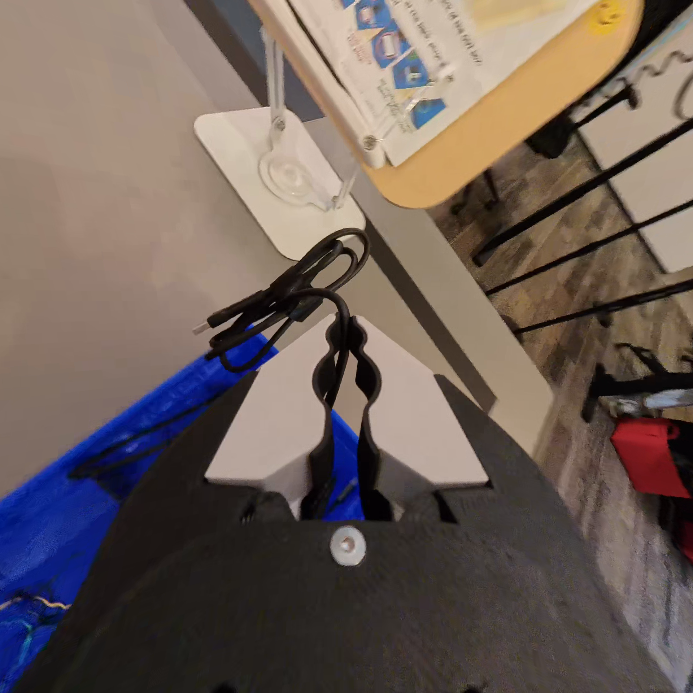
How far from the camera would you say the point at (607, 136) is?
3.04 meters
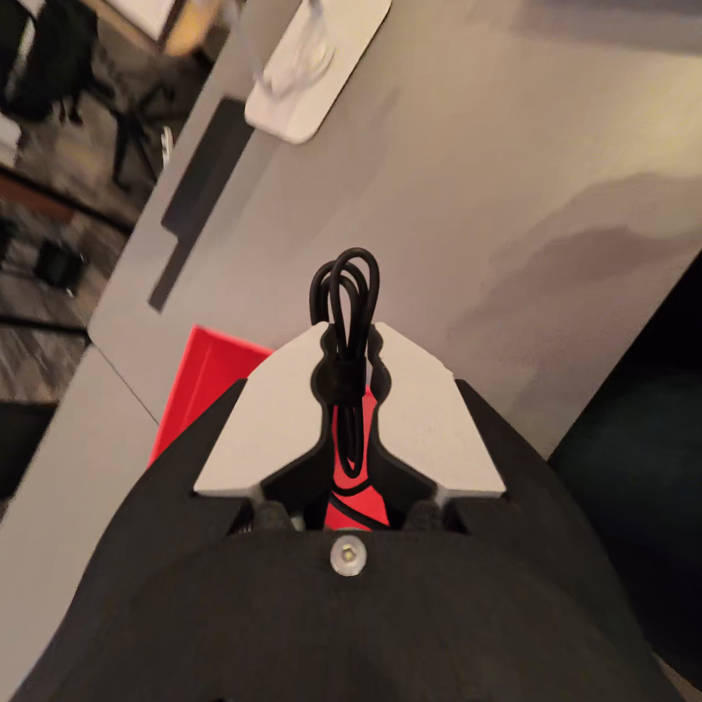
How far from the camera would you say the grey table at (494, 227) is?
0.31 meters
